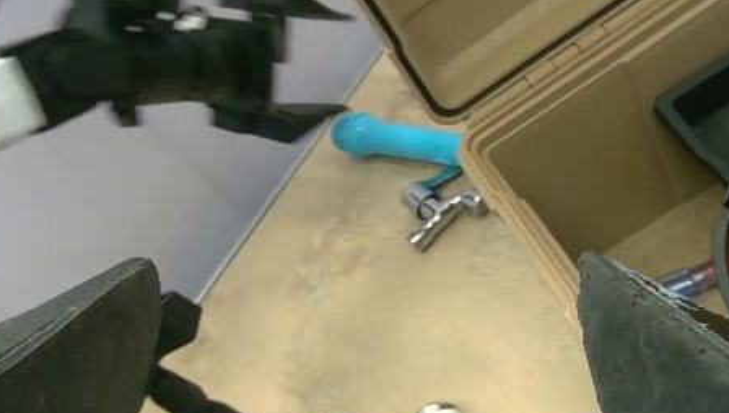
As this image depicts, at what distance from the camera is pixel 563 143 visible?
0.471 metres

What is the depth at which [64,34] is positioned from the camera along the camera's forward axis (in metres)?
0.455

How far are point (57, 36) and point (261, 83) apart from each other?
16.9 cm

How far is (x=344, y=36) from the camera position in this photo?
955 mm

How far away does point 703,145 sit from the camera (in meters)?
0.436

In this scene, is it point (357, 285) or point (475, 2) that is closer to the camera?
point (475, 2)

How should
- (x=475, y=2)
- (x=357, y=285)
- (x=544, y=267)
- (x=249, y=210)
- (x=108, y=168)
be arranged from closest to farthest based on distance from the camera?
1. (x=544, y=267)
2. (x=475, y=2)
3. (x=357, y=285)
4. (x=108, y=168)
5. (x=249, y=210)

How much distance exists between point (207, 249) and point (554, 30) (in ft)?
1.810

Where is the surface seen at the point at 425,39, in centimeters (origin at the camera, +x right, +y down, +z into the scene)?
(4.0, -10.9, 46.1)

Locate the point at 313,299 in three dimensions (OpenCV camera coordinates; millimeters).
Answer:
(-51, 93, 709)

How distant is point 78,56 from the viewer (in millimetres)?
457

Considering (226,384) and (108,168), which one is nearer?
(226,384)

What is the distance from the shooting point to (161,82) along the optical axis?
0.519 meters

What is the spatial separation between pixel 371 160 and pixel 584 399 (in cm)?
38.2

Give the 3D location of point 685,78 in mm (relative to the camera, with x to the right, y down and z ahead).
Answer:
(208, -83, 452)

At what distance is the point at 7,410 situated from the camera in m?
0.088

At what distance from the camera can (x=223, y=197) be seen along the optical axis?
87.8 centimetres

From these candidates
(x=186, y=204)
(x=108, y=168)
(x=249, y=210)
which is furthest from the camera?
(x=249, y=210)

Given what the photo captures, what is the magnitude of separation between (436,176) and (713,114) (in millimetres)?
286

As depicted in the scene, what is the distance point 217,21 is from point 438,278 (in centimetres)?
29.3

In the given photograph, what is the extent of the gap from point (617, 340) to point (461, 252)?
52.0 cm

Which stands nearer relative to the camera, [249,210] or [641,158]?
[641,158]

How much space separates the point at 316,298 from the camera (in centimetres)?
70.7
